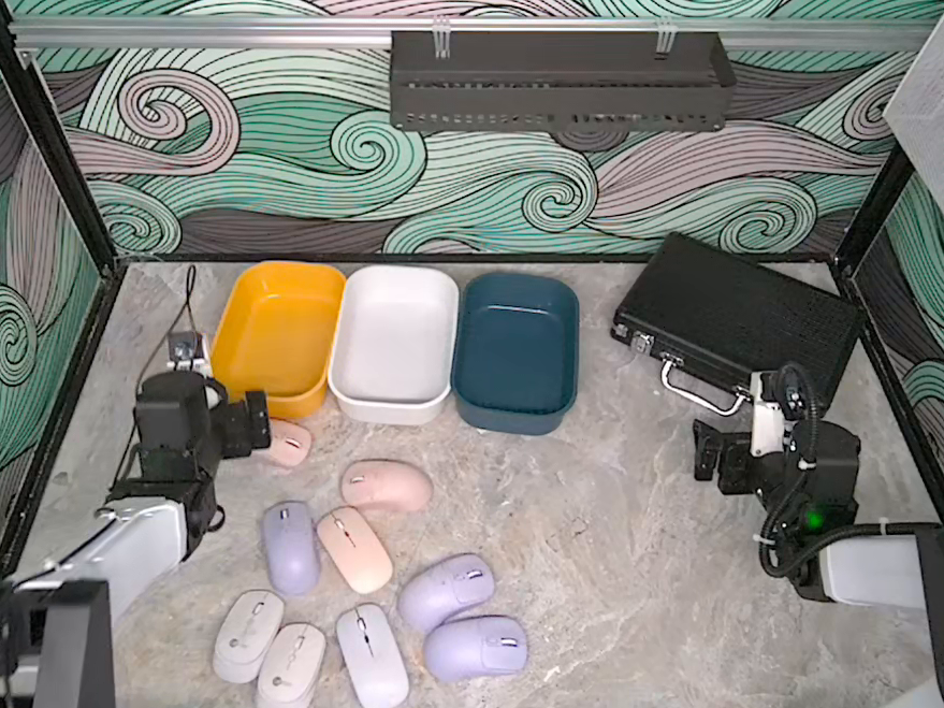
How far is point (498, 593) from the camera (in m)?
0.891
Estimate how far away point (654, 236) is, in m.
1.241
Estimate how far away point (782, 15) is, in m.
0.977
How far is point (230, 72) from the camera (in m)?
1.042
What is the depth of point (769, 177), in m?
1.181
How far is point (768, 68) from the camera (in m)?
1.032
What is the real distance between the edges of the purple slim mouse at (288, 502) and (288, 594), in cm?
10.5
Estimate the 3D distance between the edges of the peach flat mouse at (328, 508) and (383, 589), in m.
0.115
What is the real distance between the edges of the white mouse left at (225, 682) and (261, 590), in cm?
9.7
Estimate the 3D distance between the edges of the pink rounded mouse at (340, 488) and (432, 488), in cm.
11.3
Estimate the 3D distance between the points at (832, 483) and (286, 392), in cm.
63.3
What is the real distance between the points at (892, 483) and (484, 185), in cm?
67.9
